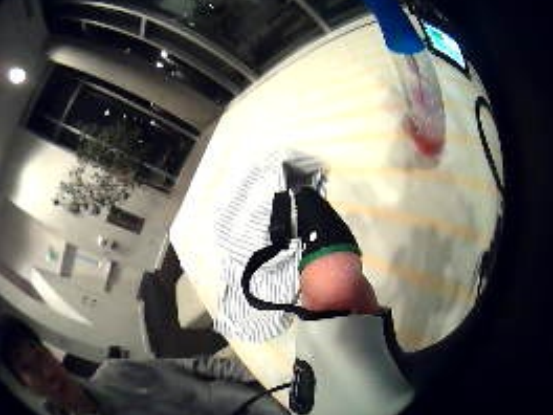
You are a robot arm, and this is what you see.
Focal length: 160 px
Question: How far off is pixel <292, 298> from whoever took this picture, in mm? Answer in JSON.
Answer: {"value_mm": 241}

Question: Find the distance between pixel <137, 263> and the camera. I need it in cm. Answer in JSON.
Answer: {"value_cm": 240.5}

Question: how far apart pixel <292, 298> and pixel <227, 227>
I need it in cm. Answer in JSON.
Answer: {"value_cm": 19.8}

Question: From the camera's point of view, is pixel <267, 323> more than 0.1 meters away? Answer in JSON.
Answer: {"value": true}

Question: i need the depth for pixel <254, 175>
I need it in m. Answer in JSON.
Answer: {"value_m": 0.374}

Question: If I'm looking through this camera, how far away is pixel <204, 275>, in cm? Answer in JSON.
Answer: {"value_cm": 43.6}

